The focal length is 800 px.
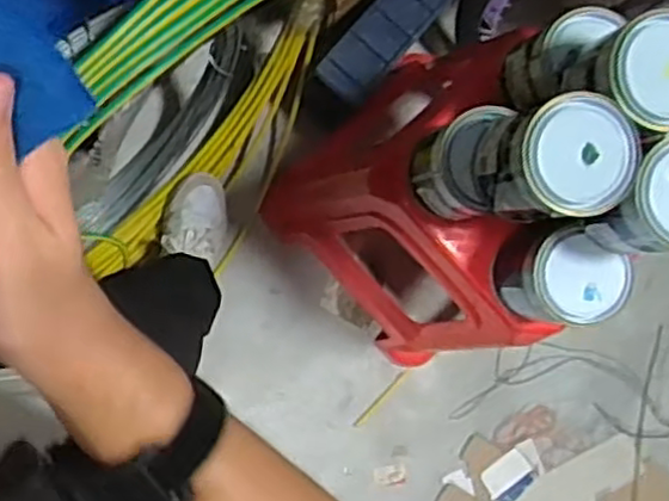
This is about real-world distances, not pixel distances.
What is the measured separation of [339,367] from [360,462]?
17.1 cm

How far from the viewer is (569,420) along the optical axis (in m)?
1.402

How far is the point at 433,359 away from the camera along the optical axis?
1.376 metres

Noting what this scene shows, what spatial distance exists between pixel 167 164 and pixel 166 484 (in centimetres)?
97.6

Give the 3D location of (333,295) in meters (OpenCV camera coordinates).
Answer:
(-0.002, 0.075, 1.346)

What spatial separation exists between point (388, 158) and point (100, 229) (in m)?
0.525

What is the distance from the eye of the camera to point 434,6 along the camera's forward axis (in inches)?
45.07

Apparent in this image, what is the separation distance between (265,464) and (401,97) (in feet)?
2.894

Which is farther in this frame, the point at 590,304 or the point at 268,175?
the point at 268,175

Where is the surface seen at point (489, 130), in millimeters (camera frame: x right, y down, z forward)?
(146, -114, 789)

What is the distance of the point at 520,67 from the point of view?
855mm

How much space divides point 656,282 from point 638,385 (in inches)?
7.22

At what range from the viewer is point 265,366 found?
4.340 ft

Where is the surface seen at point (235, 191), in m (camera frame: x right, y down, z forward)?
(-0.162, -0.097, 1.309)

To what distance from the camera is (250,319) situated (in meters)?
1.310

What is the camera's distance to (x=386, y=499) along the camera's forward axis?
4.570 ft

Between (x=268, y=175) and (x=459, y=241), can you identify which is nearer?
(x=459, y=241)

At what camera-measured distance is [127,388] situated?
0.308 metres

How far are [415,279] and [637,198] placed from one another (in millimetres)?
655

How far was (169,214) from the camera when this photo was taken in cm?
124.5

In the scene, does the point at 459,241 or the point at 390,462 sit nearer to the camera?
the point at 459,241

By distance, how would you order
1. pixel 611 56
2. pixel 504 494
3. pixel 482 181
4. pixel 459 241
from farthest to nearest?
pixel 504 494, pixel 459 241, pixel 482 181, pixel 611 56

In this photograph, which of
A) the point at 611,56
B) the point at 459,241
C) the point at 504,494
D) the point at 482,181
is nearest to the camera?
the point at 611,56
